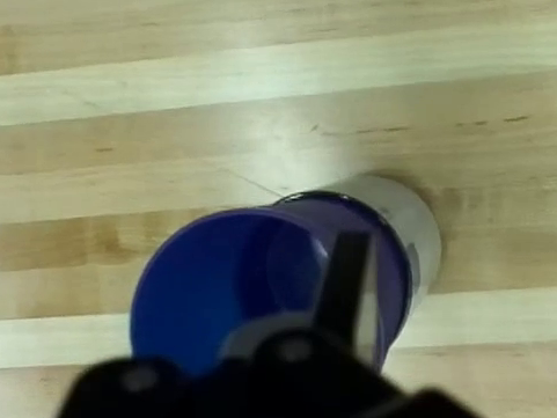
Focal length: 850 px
[INFO] the surface at (434,83) compared to the surface at (129,156), nearer: The surface at (434,83)
[INFO] the surface at (459,67) compared to the surface at (82,255), nearer: The surface at (459,67)
[INFO] camera depth of the surface at (555,329): 15.9 inches
[INFO] the surface at (468,319) distance from lens: 16.5 inches
[INFO] sensor-to-surface at (522,388) distance: 16.3 inches
